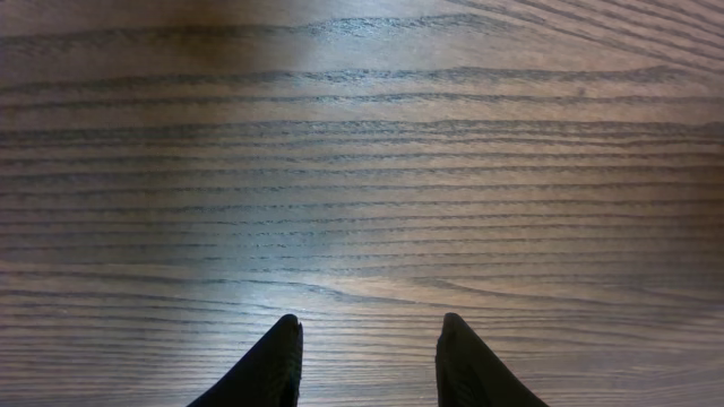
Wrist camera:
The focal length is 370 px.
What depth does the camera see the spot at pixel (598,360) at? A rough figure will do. 10 inches
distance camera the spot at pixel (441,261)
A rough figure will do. 7 inches
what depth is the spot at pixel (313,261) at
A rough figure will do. 7 inches
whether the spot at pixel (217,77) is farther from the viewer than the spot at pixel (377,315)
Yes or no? No
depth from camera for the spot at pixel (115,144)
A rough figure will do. 5 inches
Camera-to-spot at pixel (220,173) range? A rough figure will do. 6 inches
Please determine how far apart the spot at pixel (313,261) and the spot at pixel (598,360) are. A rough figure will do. 8 inches
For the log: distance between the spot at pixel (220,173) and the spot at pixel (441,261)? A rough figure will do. 4 inches
